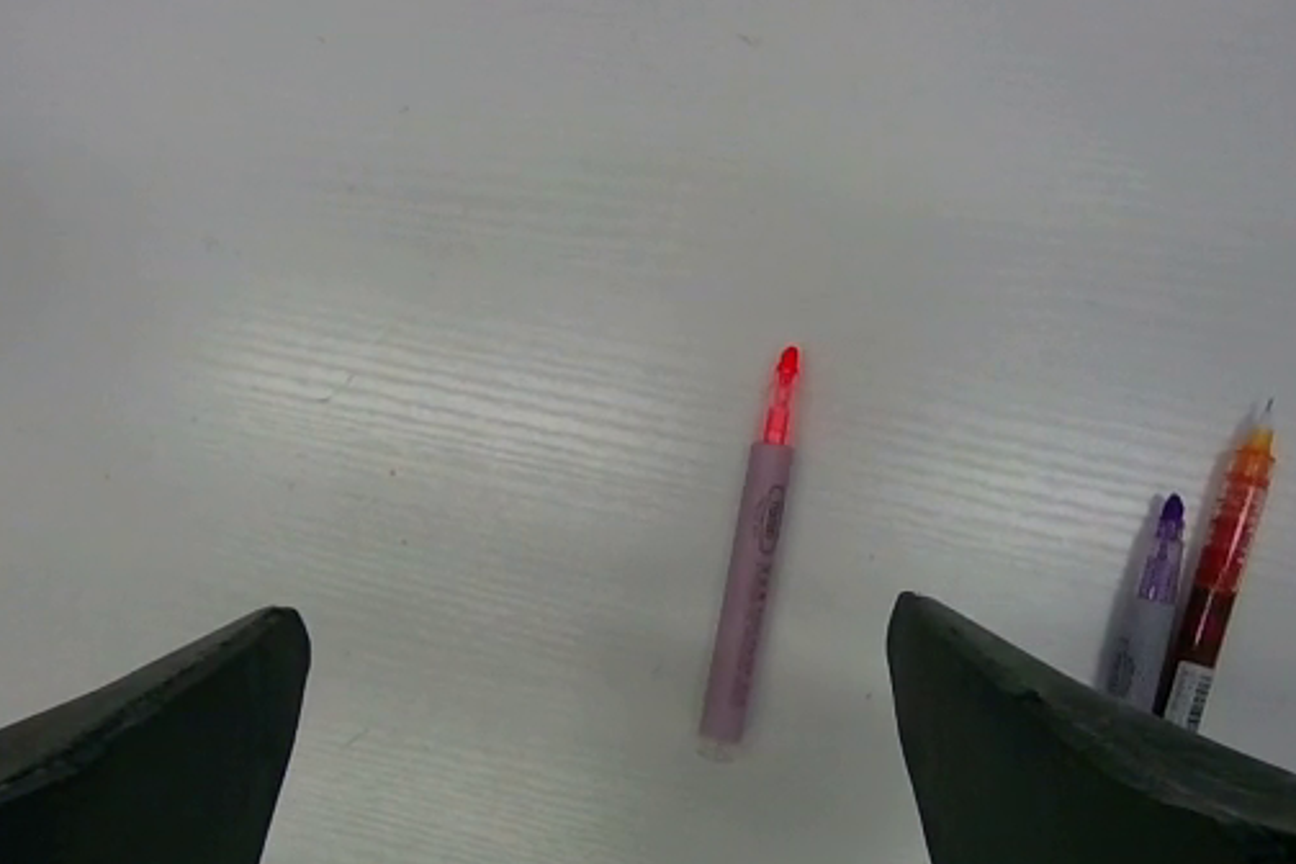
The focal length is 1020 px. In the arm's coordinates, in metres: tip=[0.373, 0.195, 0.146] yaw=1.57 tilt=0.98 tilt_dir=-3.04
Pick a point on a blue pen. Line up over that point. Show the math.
Blue pen: at (1148, 626)
Spot straight below the gripper: (684, 610)
Error right in the picture ≈ 0.111 m
Error up in the picture ≈ -0.005 m
Picture right, in the arm's axes = (cos(yaw), sin(yaw)) = (cos(1.57), sin(1.57)) = (0.001, 1.000)
Picture up, in the arm's axes = (-sin(yaw), cos(yaw)) = (-1.000, 0.001)
Move = error right * picture right + error up * picture up = 0.111 * (0.001, 1.000) + (-0.005) * (-1.000, 0.001) = (0.005, 0.111) m
Target = tip + move = (0.373, 0.195) + (0.005, 0.111) = (0.378, 0.306) m
Distance to move = sqrt(0.005^2 + 0.111^2) = 0.111 m
Lined up before the move (within 0.02 m)? 0.111 >= 0.02, so no
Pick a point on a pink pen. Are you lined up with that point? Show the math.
Pink pen: at (741, 626)
Spot straight below the gripper: (684, 610)
Error right in the picture ≈ 0.014 m
Error up in the picture ≈ -0.004 m
Picture right, in the arm's axes = (cos(yaw), sin(yaw)) = (cos(1.57), sin(1.57)) = (0.001, 1.000)
Picture up, in the arm's axes = (-sin(yaw), cos(yaw)) = (-1.000, 0.001)
Move = error right * picture right + error up * picture up = 0.014 * (0.001, 1.000) + (-0.004) * (-1.000, 0.001) = (0.004, 0.014) m
Target = tip + move = (0.373, 0.195) + (0.004, 0.014) = (0.377, 0.209) m
Distance to move = sqrt(0.004^2 + 0.014^2) = 0.015 m
Lined up (within 0.02 m)? 0.015 < 0.02, so yes
